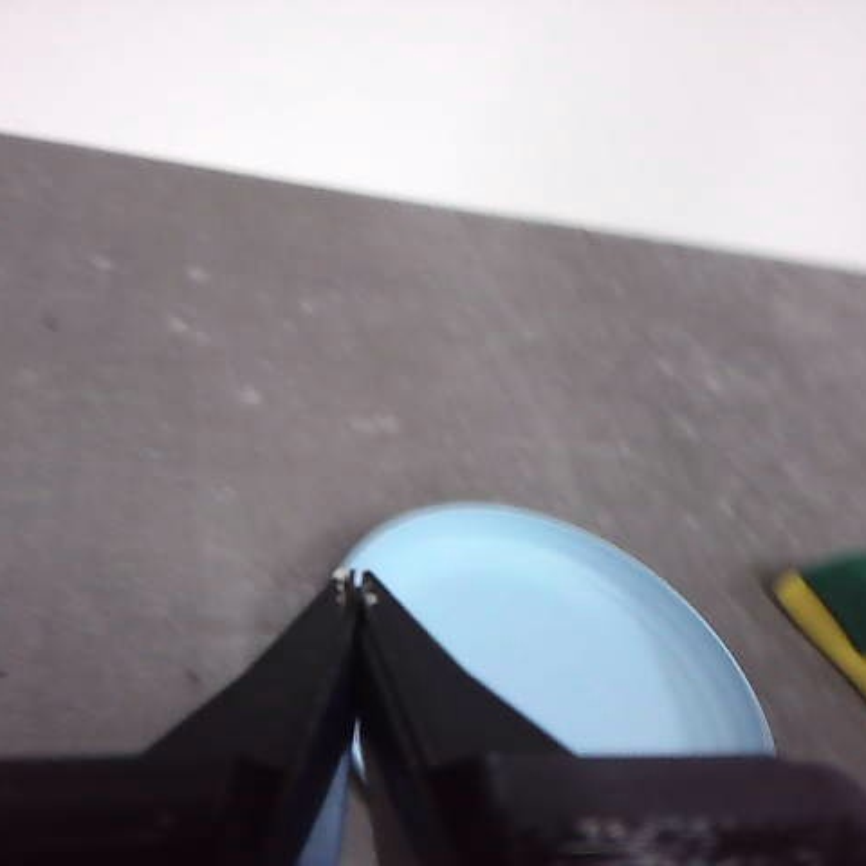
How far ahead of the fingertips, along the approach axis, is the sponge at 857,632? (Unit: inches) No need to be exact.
10 in
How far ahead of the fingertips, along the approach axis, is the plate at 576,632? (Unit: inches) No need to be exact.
9 in
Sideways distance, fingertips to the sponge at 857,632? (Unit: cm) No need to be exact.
26 cm right
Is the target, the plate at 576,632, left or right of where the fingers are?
right
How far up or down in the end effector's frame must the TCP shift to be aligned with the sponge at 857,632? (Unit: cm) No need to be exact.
18 cm down
